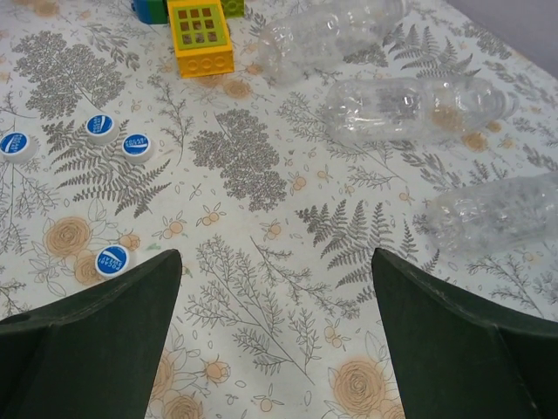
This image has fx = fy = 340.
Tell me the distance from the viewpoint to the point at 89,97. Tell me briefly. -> 15.1 inches.
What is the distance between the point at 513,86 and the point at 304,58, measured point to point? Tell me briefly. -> Close to 10.8 inches.
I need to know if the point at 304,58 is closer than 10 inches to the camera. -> No
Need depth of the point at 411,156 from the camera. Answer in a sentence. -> The camera is 14.9 inches from the point at 411,156.
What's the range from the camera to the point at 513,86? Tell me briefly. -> Roughly 17.2 inches from the viewpoint.
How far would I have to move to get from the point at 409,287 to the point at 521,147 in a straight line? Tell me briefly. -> About 15.4 inches.
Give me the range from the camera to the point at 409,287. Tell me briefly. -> Estimated at 4.2 inches.
